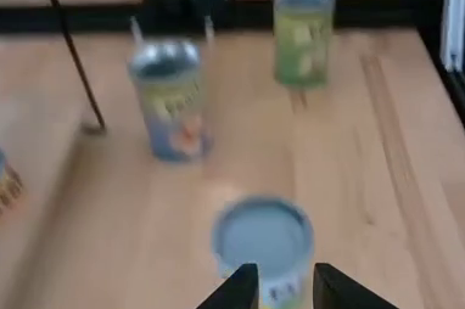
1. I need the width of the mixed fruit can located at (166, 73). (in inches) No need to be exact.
2 in
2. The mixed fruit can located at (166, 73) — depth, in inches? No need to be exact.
14 in
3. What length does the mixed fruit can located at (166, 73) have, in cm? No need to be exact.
11 cm
